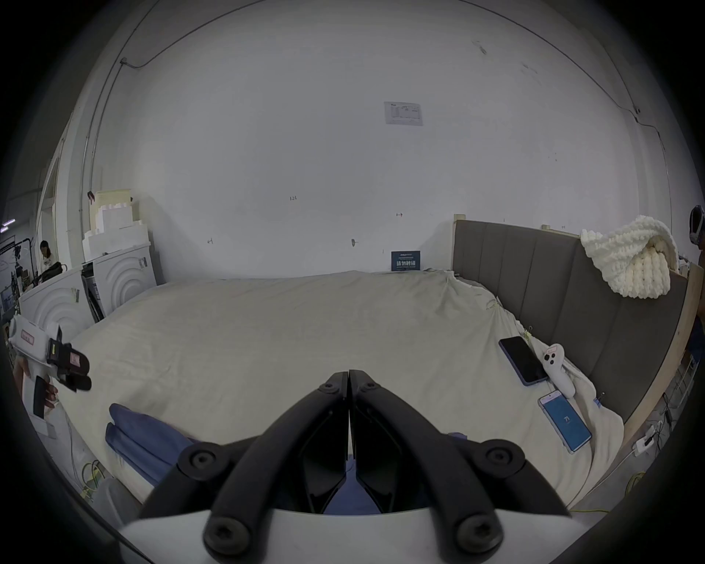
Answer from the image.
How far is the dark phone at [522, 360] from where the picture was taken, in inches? Approx. 14.6 in.
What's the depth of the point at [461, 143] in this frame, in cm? Approx. 98.3 cm.
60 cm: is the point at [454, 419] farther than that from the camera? No.
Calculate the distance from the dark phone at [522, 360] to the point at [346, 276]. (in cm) Approx. 89.9 cm.
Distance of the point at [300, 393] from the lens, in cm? Approx. 38.0 cm.
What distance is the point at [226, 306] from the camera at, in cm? Approx. 78.6 cm.
